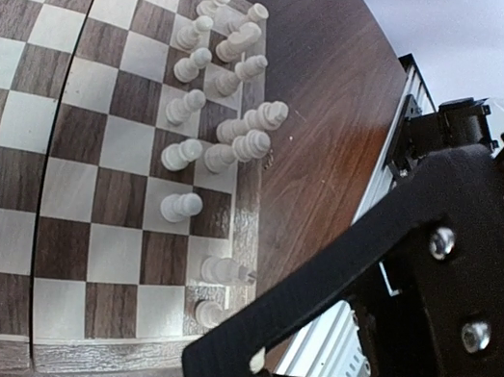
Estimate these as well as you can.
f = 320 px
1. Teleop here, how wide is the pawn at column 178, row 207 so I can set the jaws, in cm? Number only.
1.5
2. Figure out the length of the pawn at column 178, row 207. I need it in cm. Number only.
2.4
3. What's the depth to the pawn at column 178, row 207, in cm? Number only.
18.2
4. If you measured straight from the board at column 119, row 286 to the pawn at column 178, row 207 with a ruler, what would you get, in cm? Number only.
5.5
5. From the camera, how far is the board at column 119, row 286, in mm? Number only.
164
